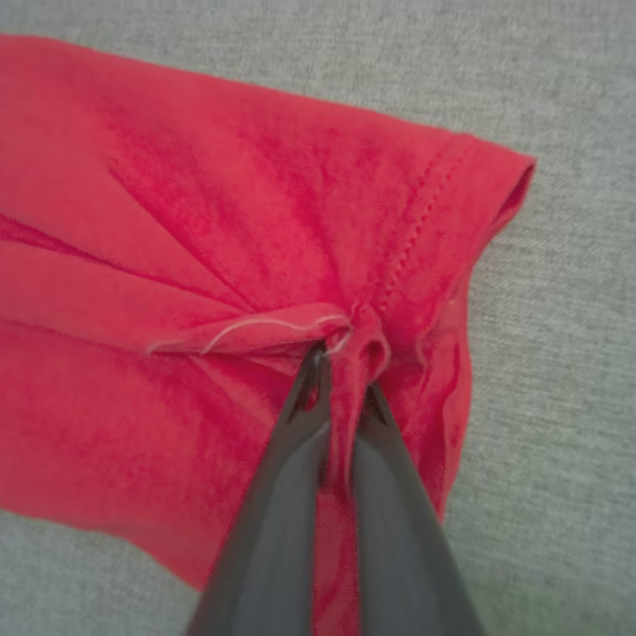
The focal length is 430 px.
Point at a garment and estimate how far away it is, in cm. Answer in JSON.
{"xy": [74, 228], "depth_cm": 12.0}
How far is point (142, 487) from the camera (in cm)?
11.5
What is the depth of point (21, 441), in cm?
12.5
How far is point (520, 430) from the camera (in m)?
0.097
